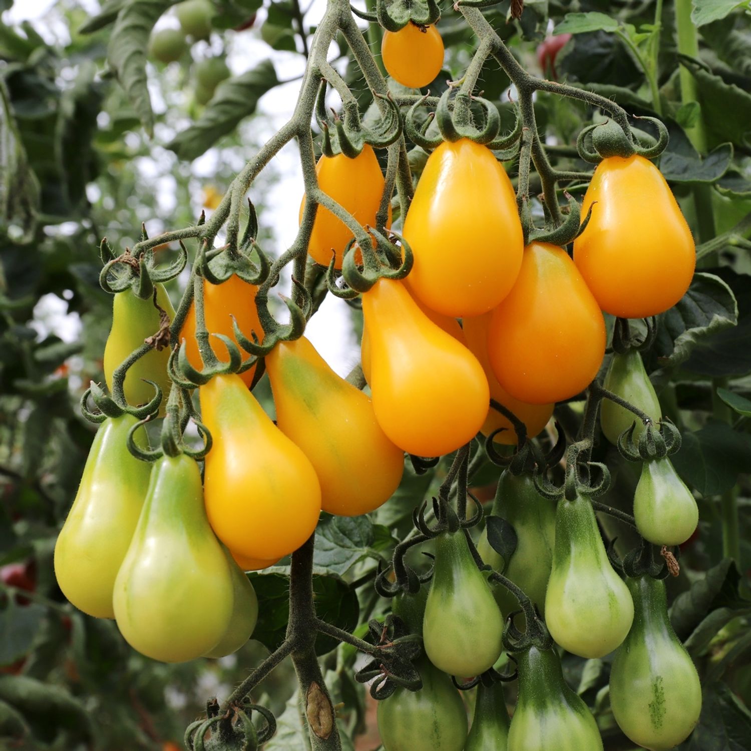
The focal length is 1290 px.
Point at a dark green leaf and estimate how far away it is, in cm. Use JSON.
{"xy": [225, 110], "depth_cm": 58.7}
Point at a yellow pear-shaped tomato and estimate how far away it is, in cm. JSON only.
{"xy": [174, 572], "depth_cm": 29.9}
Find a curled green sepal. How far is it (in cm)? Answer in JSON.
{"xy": [139, 273], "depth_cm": 34.0}
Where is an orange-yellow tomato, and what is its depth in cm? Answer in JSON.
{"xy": [255, 476], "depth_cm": 30.3}
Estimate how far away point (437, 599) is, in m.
0.346
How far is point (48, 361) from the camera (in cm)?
74.6
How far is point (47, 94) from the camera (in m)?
0.754
